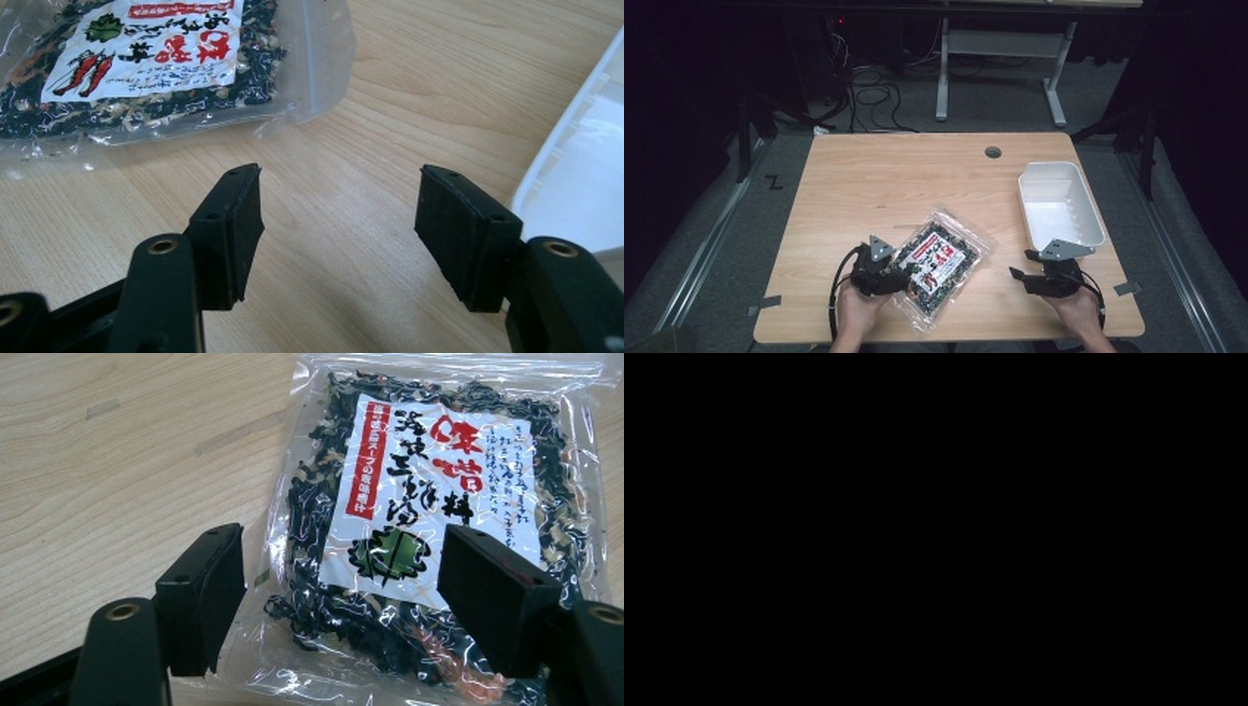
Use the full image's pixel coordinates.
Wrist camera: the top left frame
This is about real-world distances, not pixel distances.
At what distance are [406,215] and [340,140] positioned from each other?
5.7cm

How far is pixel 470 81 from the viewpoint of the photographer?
0.214 meters

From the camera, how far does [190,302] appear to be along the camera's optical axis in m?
0.053

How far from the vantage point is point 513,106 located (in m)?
0.201

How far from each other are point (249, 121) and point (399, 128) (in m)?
0.089

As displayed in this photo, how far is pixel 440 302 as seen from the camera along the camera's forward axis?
0.141 meters

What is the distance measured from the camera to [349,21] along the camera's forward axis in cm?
25.0

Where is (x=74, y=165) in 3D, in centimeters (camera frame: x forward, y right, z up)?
(18.1, -13.5, 0.6)

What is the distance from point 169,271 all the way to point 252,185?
3.6 centimetres

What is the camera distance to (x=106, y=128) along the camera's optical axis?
177 millimetres

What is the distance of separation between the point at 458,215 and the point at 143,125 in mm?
164

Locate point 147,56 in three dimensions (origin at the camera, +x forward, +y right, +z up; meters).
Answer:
(0.203, -0.104, 0.076)

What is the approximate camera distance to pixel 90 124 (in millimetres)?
179

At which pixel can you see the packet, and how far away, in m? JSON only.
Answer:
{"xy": [147, 66], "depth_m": 0.199}

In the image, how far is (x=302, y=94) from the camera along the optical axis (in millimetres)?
208

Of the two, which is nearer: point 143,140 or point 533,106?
point 143,140

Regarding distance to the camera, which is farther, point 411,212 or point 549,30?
point 549,30
